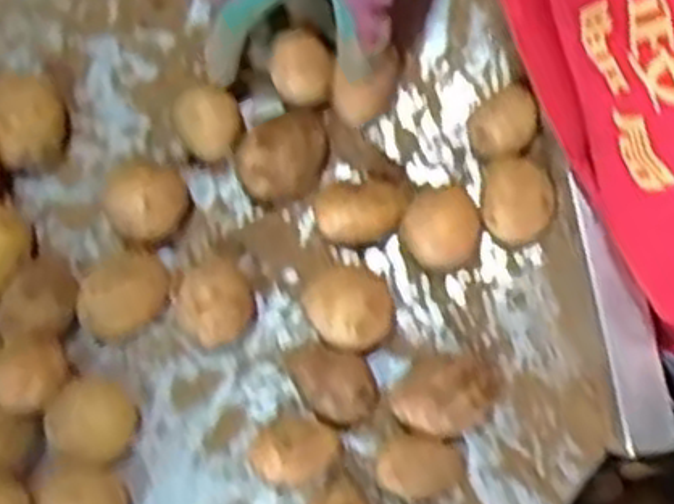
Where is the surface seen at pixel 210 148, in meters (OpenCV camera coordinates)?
(-0.065, -0.054, 0.552)

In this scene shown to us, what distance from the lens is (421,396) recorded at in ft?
1.683

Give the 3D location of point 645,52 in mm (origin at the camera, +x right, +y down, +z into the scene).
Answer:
(105, -68, 350)

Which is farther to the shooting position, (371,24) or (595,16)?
(371,24)

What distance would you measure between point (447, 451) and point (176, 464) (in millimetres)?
141

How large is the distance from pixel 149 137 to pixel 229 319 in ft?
0.380

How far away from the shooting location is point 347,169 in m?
0.565

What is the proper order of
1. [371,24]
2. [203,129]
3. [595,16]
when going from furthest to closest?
[203,129] > [371,24] > [595,16]

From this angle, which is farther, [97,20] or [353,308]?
[97,20]

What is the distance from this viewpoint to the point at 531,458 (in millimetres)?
535

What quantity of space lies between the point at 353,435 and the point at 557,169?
17.1cm

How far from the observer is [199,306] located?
530 millimetres

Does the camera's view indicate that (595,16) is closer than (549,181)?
Yes

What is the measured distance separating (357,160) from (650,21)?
23.3 centimetres

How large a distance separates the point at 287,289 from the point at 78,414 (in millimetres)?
121

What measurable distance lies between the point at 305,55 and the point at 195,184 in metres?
0.092

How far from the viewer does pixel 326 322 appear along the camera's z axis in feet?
1.703

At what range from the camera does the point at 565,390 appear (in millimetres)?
535

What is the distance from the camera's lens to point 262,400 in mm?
553

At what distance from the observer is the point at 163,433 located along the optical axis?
1.835ft

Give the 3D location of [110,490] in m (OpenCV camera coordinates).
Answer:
(-0.110, 0.117, 0.534)

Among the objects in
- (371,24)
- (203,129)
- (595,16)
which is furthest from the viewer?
(203,129)

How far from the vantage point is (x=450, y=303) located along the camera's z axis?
21.73 inches
